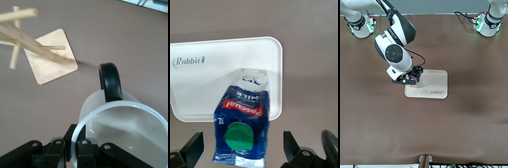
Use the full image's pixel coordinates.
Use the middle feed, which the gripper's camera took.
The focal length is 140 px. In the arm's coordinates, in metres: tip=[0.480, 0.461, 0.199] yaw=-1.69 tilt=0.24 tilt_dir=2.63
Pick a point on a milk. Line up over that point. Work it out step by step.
Milk: at (241, 130)
Where the gripper would land: (243, 133)
Offset right in the picture ≈ -0.001 m
Offset up in the picture ≈ 0.009 m
Picture right, in the arm's axes = (cos(yaw), sin(yaw)) = (cos(-1.69), sin(-1.69)) = (-0.119, -0.993)
Picture up, in the arm's axes = (-sin(yaw), cos(yaw)) = (0.993, -0.119)
Move = offset right * picture right + offset up * picture up = -0.001 * (-0.119, -0.993) + 0.009 * (0.993, -0.119) = (0.009, 0.000) m
Target = tip + move = (0.480, 0.461) + (0.009, 0.000) = (0.489, 0.461) m
Distance to move = sqrt(0.009^2 + 0.000^2) = 0.009 m
Lined up before moving (within 0.02 m)? 0.009 < 0.02, so yes
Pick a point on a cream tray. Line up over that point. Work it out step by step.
Cream tray: at (192, 84)
Where the gripper would land: (243, 133)
Offset right in the picture ≈ -0.161 m
Offset up in the picture ≈ -0.005 m, after correcting for the viewing angle (in raw pixels, the point is above the landing spot)
Picture right, in the arm's axes = (cos(yaw), sin(yaw)) = (cos(-1.69), sin(-1.69)) = (-0.119, -0.993)
Picture up, in the arm's axes = (-sin(yaw), cos(yaw)) = (0.993, -0.119)
Move = offset right * picture right + offset up * picture up = -0.161 * (-0.119, -0.993) + (-0.005) * (0.993, -0.119) = (0.014, 0.160) m
Target = tip + move = (0.480, 0.461) + (0.014, 0.160) = (0.494, 0.621) m
Distance to move = sqrt(0.014^2 + 0.160^2) = 0.161 m
Lined up before moving (within 0.02 m)? 0.161 >= 0.02, so no
